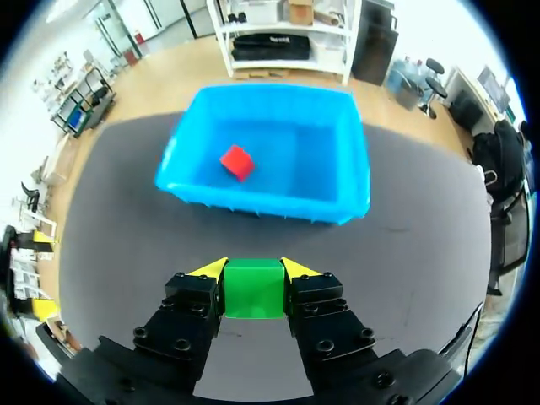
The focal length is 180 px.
Suppose the green cube at pixel (253, 288) and the red cube at pixel (237, 161) were shifted, keeping their distances from the camera, so it looked straight through both. Which would be at the back, the green cube at pixel (253, 288) or the red cube at pixel (237, 161)? the red cube
If the camera's view of one object were obstructed by the other after lining them up, which would be doing the obstructing, the red cube at pixel (237, 161) or the green cube at pixel (253, 288)? the green cube
Zoomed in at the top of this image and scrolling down, which of the green cube at pixel (253, 288) or the red cube at pixel (237, 161) comes into view first? the red cube
